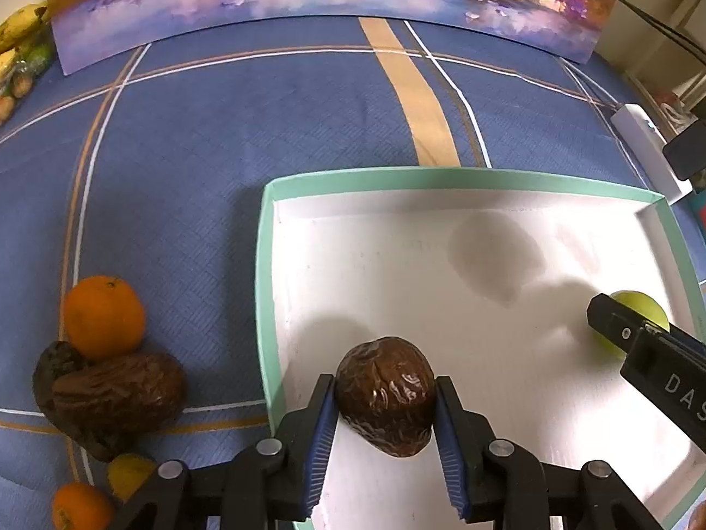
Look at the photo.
Prompt: When the white tray at x=485, y=267 is moved to the brown fruit at x=385, y=383, is the motion up or down in the image?
Response: Down.

Prompt: Judging by depth from the camera, is the brown fruit at x=385, y=383 farther or closer than the white tray at x=485, y=267?
Response: Closer.

Prompt: Would you say the brown fruit at x=385, y=383 is wider than 6cm?
Response: Nope.

Prompt: Horizontal centring check: should the white tray at x=485, y=267 move left or right, with the camera held still?
Response: Left.

